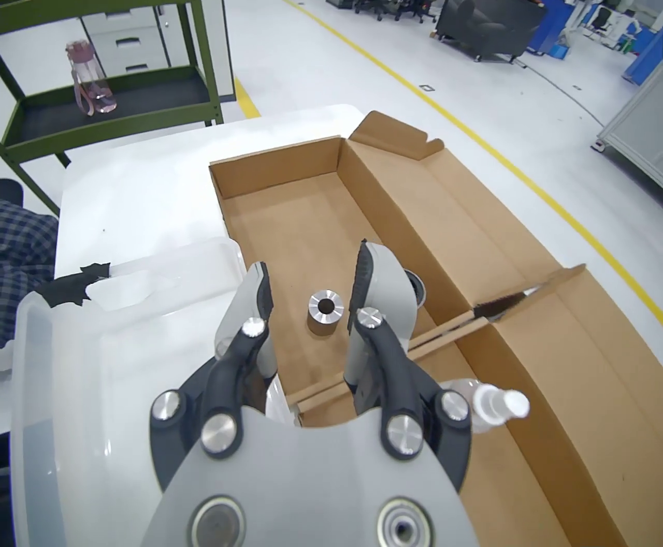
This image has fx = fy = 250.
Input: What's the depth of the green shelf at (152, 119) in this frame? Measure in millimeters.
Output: 751
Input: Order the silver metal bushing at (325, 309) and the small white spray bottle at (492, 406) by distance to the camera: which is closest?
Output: small white spray bottle
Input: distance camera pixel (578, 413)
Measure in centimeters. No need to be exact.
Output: 22
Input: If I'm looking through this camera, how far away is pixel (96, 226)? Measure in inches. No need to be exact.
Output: 14
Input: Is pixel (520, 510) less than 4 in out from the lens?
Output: No
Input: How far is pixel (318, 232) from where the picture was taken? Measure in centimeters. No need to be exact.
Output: 38
